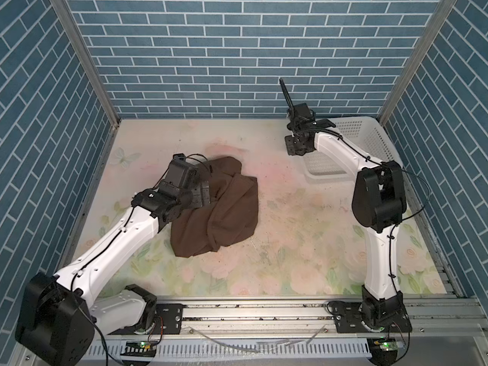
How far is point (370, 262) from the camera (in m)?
0.65
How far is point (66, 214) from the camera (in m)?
0.92
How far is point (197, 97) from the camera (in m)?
1.18
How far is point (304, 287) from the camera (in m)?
0.81
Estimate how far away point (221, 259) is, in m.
0.86
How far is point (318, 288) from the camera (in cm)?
80.4
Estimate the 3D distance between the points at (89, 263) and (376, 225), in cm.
53.9
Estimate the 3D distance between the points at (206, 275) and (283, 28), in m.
0.82
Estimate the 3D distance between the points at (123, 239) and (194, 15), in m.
0.72
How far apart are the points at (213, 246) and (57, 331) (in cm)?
47.4
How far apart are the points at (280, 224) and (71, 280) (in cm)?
65.1
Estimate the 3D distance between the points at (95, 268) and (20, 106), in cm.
54.0
